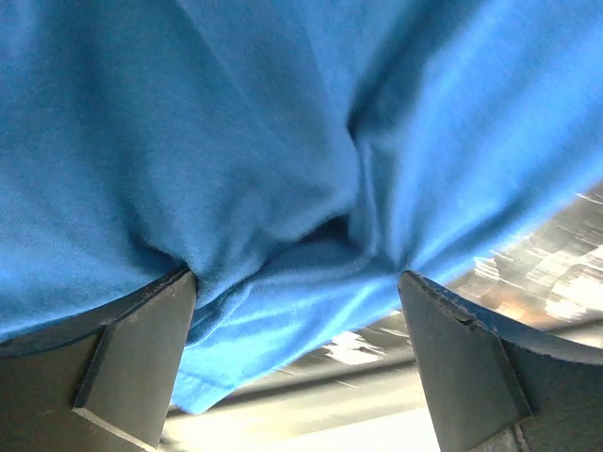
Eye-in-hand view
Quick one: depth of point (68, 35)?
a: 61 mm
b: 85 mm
b: 85 mm

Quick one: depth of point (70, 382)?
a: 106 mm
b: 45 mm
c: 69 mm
c: 69 mm

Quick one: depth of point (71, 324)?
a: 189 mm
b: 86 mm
b: 86 mm

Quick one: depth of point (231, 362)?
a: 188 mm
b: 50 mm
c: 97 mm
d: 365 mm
a: 188 mm

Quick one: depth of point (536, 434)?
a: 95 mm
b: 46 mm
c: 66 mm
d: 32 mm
c: 66 mm

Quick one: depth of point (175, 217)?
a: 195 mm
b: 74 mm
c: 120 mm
c: 120 mm

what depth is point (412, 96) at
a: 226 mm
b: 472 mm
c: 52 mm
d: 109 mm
d: 109 mm

